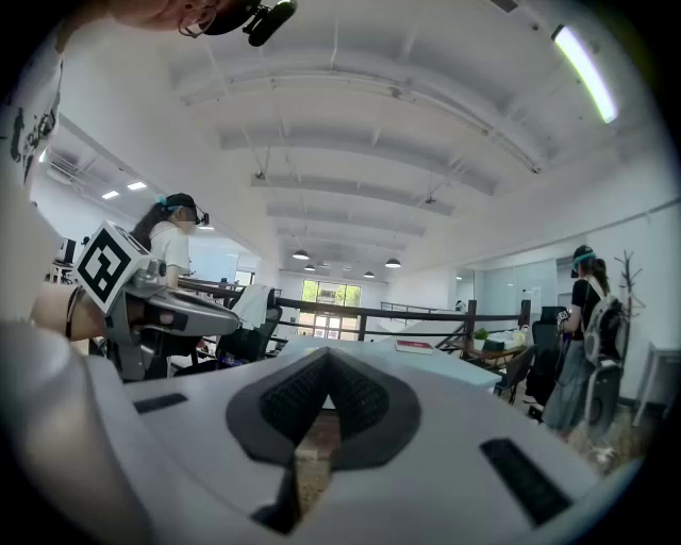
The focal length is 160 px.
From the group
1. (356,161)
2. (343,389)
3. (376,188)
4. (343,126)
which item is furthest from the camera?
(376,188)

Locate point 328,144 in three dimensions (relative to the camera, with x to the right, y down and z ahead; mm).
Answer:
(-125, -2545, 2771)

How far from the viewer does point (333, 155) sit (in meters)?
3.150

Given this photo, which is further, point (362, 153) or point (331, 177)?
point (331, 177)

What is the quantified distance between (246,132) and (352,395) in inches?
162.95

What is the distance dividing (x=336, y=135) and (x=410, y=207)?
289.6cm

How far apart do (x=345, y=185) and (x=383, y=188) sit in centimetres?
103.5

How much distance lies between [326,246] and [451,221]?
483.1 centimetres

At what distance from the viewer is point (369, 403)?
68 millimetres

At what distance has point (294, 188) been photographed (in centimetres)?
427.2

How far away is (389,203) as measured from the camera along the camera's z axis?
4.451m

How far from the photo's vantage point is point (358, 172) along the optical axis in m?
3.569

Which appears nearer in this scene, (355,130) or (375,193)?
(355,130)

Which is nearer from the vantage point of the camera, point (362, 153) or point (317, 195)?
point (362, 153)

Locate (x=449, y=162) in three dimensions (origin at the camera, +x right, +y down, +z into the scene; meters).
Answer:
(2.432, -2.276, 2.595)

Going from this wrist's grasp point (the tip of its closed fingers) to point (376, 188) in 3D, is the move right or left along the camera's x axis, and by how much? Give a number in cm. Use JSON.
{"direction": "right", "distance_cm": 114.3}

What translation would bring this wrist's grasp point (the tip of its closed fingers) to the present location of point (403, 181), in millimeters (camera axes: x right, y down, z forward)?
(1739, -2265, 3438)

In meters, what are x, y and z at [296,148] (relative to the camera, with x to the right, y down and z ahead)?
(-0.832, -2.653, 2.978)

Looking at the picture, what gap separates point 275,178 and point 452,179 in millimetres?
4478

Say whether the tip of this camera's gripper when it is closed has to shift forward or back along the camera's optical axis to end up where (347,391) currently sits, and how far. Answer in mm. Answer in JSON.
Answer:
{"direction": "back", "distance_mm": 20}

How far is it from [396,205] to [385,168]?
141.7 cm

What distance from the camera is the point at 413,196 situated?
3.945 meters

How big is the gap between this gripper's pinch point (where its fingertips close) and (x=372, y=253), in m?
7.054

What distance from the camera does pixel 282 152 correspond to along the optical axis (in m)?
3.062

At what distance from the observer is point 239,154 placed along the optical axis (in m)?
2.952

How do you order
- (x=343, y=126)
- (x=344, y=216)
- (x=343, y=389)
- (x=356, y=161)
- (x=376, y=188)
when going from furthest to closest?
(x=344, y=216)
(x=376, y=188)
(x=356, y=161)
(x=343, y=126)
(x=343, y=389)

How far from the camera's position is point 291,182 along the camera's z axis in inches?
157.75
